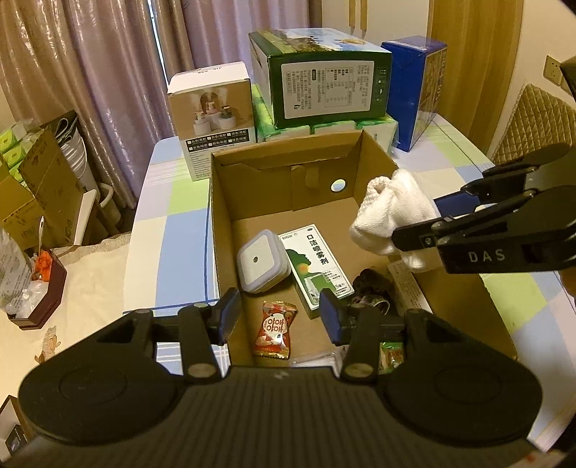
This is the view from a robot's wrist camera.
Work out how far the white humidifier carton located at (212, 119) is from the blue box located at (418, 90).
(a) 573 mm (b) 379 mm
b
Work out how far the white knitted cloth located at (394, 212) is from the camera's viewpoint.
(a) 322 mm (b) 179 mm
b
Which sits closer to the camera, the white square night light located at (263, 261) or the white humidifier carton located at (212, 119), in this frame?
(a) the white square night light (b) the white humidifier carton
a
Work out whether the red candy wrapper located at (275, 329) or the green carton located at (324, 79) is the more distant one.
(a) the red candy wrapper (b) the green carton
b
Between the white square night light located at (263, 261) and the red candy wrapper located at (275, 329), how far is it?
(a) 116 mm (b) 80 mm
b
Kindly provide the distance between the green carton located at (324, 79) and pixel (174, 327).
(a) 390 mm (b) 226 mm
a
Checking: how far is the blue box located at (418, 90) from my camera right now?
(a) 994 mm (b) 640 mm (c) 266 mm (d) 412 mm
d
